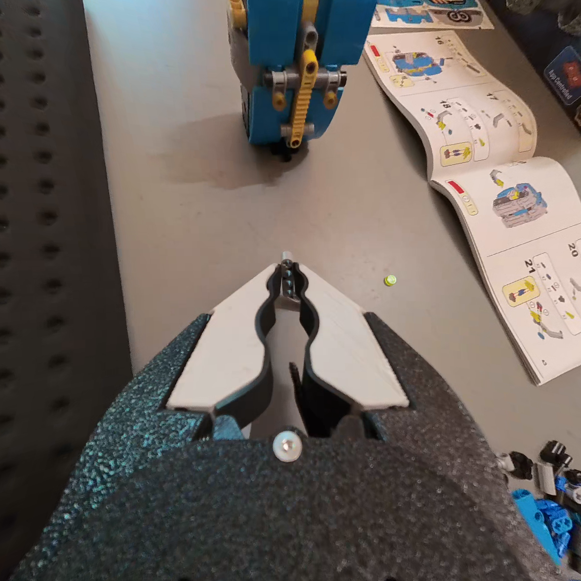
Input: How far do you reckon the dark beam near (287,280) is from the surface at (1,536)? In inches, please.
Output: around 6.8in
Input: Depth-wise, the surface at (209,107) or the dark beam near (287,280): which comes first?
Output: the dark beam near (287,280)
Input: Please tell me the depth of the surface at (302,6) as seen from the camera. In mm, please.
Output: around 117mm
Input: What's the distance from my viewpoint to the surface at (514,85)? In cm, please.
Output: around 27.5cm
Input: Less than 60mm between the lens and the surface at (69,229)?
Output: nope
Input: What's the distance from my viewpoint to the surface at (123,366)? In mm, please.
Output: around 138mm
